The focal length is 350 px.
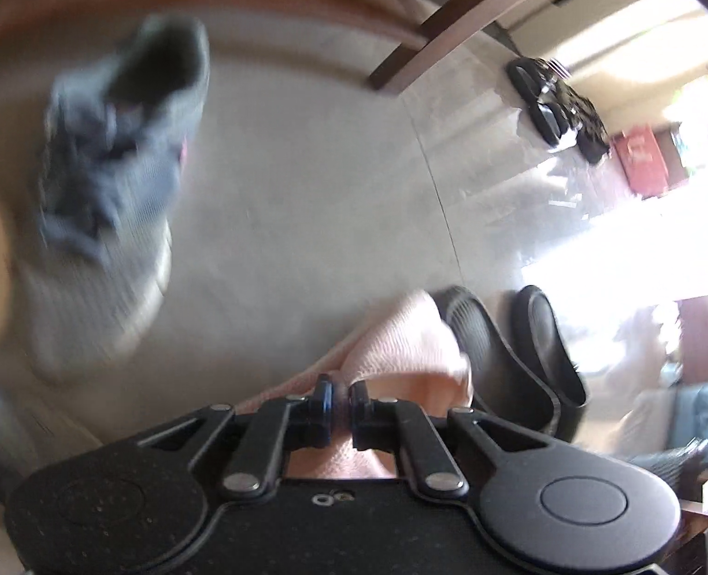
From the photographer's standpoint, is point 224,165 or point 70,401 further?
point 224,165

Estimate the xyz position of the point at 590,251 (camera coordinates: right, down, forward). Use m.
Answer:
(0.553, -0.091, 0.665)

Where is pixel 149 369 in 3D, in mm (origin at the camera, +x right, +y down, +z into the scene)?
(-124, 48, 179)

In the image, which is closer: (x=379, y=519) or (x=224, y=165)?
(x=379, y=519)

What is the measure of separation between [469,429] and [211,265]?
0.191 m

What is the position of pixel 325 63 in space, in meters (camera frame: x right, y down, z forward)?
(-0.029, -0.240, 0.312)

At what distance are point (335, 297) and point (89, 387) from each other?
187 millimetres

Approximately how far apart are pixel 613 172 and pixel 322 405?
1.727 m

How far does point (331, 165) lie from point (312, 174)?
2.4 cm

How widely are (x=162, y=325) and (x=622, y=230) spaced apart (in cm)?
141.9

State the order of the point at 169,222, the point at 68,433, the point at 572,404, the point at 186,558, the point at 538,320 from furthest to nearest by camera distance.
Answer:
the point at 538,320 → the point at 572,404 → the point at 169,222 → the point at 68,433 → the point at 186,558

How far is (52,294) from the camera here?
0.402 ft

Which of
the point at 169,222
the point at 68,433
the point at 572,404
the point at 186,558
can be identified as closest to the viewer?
the point at 186,558

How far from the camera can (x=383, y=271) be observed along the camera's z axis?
0.295 m

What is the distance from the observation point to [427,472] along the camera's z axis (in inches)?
2.44

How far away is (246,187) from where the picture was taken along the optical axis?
0.239 m

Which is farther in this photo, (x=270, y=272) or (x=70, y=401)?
(x=270, y=272)

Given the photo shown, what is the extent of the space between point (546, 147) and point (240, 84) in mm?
668

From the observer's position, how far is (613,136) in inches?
53.62

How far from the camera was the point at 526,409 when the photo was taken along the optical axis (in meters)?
0.294

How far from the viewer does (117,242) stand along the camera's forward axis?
0.498ft

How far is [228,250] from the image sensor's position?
0.732 ft

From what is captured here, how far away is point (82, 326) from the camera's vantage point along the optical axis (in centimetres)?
14.2
